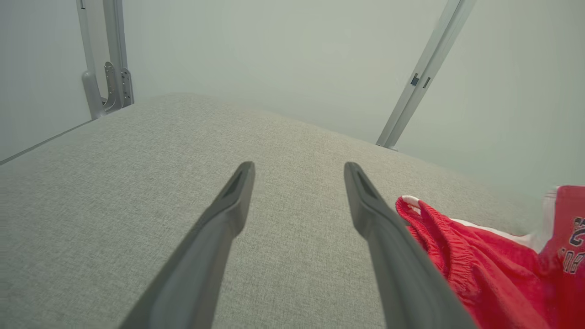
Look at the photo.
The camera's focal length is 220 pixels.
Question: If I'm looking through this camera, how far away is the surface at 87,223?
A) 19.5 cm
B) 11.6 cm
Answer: A

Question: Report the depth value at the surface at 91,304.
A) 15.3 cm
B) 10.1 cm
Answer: A

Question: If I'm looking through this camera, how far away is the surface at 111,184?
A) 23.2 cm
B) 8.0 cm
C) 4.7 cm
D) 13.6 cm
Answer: A

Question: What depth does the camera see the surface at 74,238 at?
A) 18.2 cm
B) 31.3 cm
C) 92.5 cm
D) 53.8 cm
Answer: A

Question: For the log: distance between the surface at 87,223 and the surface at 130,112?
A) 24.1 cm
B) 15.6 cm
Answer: A

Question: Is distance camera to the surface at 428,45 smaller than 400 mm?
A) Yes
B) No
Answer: B

